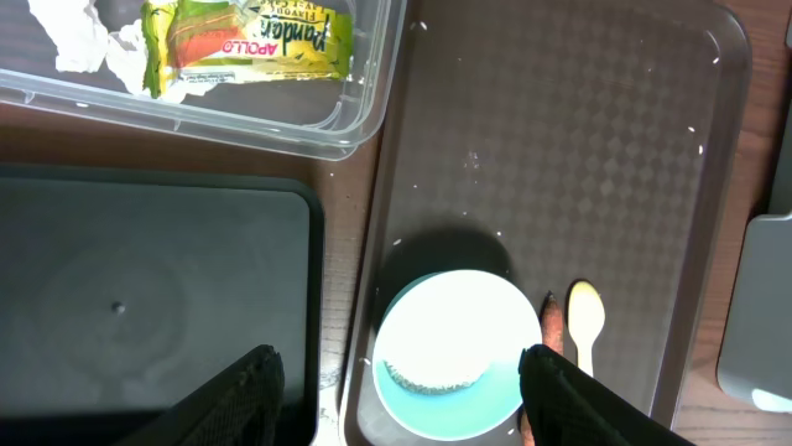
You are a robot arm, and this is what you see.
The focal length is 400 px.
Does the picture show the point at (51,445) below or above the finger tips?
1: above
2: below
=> 2
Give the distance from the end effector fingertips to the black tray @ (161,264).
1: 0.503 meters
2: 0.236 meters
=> 2
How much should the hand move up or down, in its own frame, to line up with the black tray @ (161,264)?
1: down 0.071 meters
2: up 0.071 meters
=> 1
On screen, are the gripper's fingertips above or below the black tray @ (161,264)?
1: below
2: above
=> 1
